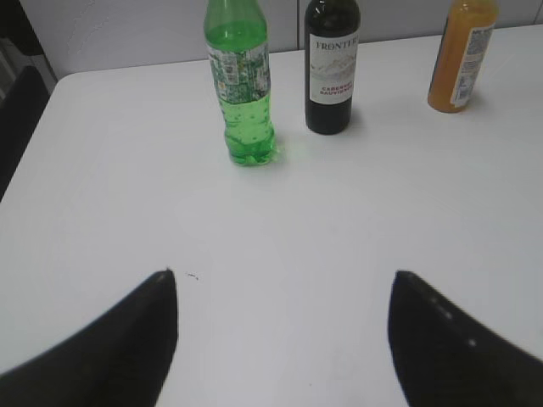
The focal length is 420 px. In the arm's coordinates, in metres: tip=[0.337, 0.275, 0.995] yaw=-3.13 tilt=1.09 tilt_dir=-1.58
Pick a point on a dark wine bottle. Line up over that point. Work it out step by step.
Dark wine bottle: pixel (333, 20)
Going straight down, the gripper lands: below the picture
Error right in the picture ≈ 0.059 m
Error up in the picture ≈ 0.356 m
Picture right, in the arm's axes = (cos(yaw), sin(yaw)) = (cos(-3.13), sin(-3.13)) = (-1.000, -0.012)
Picture up, in the arm's axes = (-sin(yaw), cos(yaw)) = (0.012, -1.000)
Move = error right × picture right + error up × picture up = 0.059 × (-1.000, -0.012) + 0.356 × (0.012, -1.000) = (-0.055, -0.357) m
Target = tip + move = (0.337, 0.275) + (-0.055, -0.357) = (0.282, -0.082) m
Distance to move = √((-0.055)² + (-0.357)²) = 0.361 m
Lined up already (within 0.02 m)? 0.361 ≥ 0.02, so no
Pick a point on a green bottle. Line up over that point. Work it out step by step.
Green bottle: pixel (234, 25)
Going straight down, the gripper lands: below the picture
Error right in the picture ≈ -0.037 m
Error up in the picture ≈ 0.312 m
Picture right, in the arm's axes = (cos(yaw), sin(yaw)) = (cos(-3.13), sin(-3.13)) = (-1.000, -0.012)
Picture up, in the arm's axes = (-sin(yaw), cos(yaw)) = (0.012, -1.000)
Move = error right × picture right + error up × picture up = -0.037 × (-1.000, -0.012) + 0.312 × (0.012, -1.000) = (0.041, -0.312) m
Target = tip + move = (0.337, 0.275) + (0.041, -0.312) = (0.378, -0.037) m
Distance to move = √(0.041² + (-0.312)²) = 0.315 m
Lined up already (within 0.02 m)? 0.315 ≥ 0.02, so no
